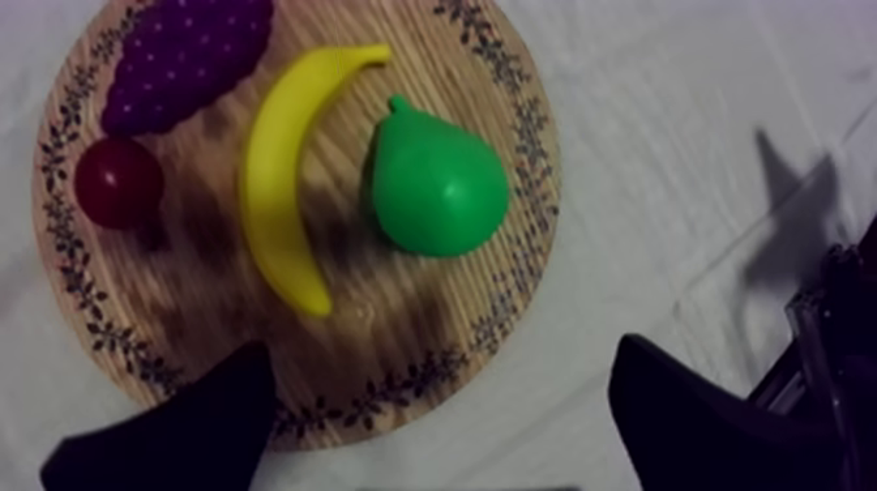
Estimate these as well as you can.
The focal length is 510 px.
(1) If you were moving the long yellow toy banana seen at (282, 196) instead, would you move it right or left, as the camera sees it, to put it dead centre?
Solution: Right
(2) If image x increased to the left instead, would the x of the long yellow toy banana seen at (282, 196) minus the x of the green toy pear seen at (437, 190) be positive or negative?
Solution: Positive
